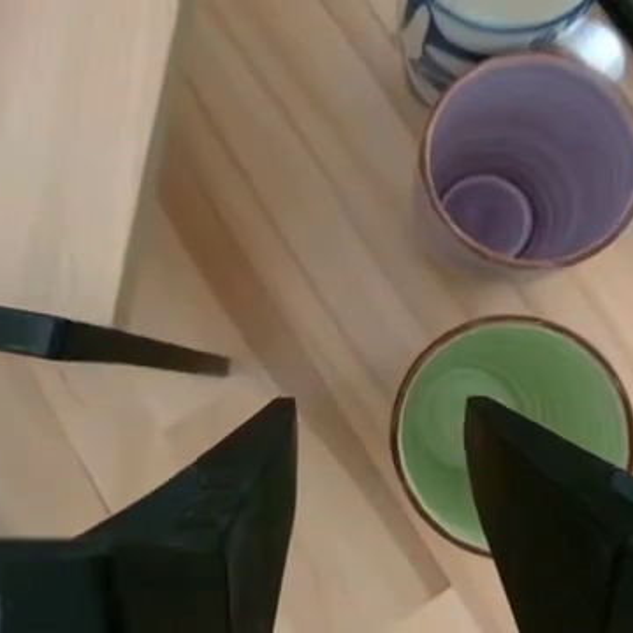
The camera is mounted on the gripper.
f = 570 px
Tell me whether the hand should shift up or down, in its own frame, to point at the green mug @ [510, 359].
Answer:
down
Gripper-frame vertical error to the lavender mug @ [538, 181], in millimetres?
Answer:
up by 19mm
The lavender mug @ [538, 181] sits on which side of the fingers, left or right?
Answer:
right
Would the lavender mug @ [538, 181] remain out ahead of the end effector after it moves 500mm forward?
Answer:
no
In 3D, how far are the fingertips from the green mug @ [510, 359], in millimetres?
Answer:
164mm
